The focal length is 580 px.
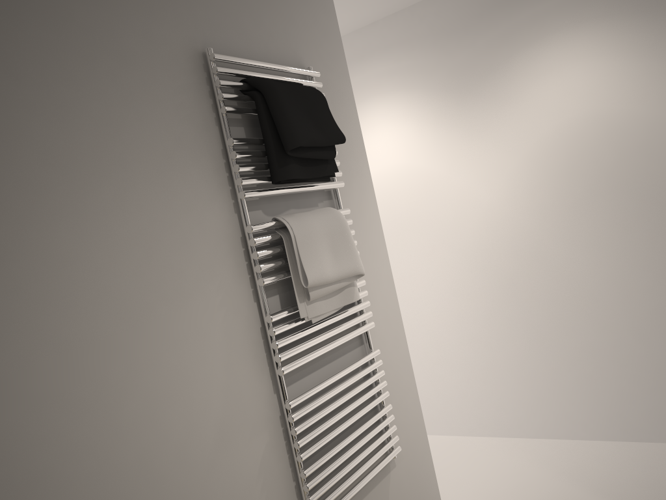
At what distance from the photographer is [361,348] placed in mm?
1852

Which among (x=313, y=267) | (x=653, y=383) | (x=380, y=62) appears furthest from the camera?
(x=380, y=62)

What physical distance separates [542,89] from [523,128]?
8.5 inches

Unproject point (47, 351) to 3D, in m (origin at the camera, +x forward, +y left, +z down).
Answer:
(1.04, 0.52, 0.22)

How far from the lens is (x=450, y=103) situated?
3.24 m

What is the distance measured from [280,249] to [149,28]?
629 millimetres

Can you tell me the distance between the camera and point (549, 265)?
120 inches

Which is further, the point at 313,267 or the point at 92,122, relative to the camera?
the point at 313,267

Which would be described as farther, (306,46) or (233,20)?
(306,46)

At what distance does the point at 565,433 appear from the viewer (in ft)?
10.2

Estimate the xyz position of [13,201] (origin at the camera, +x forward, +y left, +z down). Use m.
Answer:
(1.04, 0.58, -0.05)

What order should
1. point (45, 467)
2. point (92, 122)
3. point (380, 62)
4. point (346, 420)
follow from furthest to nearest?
point (380, 62)
point (346, 420)
point (92, 122)
point (45, 467)

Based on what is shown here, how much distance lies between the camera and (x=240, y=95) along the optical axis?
5.00 ft

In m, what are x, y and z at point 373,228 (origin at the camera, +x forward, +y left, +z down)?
(2.04, -0.14, -0.01)

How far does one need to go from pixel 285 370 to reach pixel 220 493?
32 centimetres

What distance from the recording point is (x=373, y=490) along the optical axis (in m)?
1.77

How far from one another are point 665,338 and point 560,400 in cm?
63

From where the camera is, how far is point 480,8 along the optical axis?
308 centimetres

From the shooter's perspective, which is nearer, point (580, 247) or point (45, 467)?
point (45, 467)

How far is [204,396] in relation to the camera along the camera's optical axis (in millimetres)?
1311

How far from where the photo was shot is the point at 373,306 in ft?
6.41

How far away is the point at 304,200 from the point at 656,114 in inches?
75.4

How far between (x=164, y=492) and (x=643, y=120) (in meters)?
2.61
